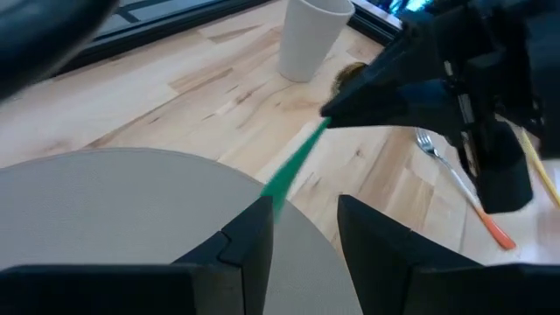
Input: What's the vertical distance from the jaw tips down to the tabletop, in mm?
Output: 142
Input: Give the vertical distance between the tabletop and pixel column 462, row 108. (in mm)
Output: 161
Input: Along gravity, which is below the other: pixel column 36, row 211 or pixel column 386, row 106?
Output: pixel column 36, row 211
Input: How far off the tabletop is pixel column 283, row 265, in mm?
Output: 0
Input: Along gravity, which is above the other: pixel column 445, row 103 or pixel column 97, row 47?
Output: pixel column 445, row 103
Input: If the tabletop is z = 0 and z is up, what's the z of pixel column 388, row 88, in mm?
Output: 151
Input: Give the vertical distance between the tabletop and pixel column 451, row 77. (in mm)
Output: 170
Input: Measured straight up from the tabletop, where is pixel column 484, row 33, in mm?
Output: 195
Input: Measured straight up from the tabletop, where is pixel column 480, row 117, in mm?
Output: 160
